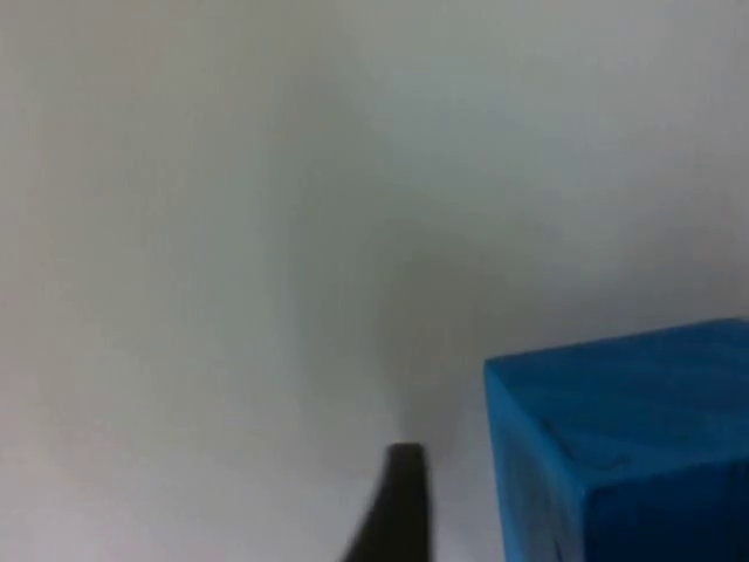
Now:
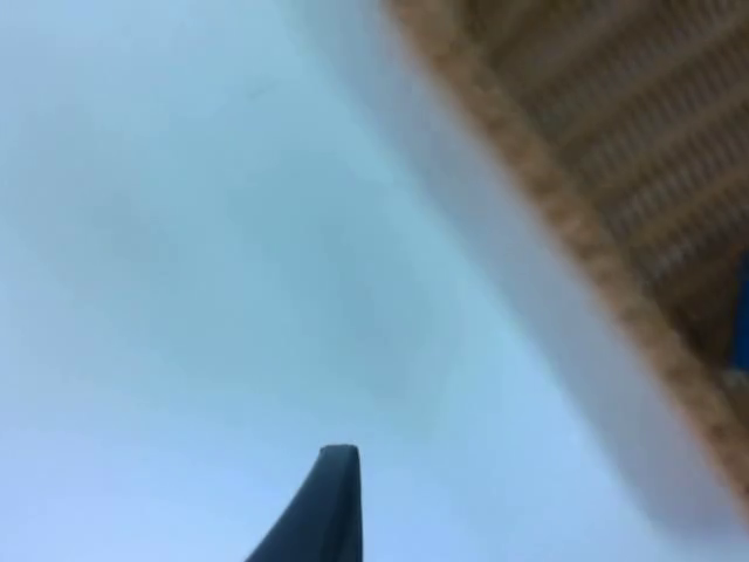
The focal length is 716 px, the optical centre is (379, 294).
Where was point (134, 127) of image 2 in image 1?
out of view
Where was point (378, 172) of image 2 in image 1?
out of view
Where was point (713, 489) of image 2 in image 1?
out of view
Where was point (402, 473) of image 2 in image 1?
out of view
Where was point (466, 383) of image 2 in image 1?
out of view
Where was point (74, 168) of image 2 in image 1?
out of view
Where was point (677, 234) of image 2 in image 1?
out of view
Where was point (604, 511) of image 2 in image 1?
out of view
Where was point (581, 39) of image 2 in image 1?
out of view
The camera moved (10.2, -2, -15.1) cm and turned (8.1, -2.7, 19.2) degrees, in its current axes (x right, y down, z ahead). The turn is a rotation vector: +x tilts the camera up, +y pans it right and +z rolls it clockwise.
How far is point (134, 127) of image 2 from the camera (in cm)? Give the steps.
In image 1: out of view, so can't triangulate
Depth: about 27.8 cm
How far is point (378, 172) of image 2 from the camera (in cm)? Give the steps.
In image 1: out of view, so can't triangulate
Depth: about 28.4 cm
